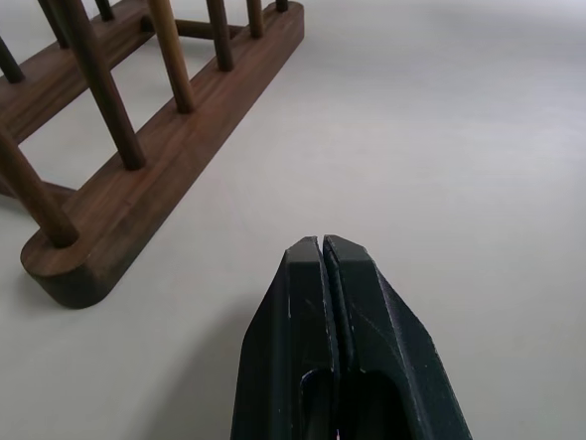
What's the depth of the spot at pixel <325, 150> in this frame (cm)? 16.3 centimetres
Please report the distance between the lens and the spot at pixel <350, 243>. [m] 0.091 metres
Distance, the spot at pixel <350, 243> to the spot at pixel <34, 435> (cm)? 8.9 centimetres
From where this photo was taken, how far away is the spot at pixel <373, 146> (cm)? 16.3 centimetres
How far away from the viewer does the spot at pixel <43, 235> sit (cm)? 11.4 centimetres
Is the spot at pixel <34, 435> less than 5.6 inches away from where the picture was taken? yes
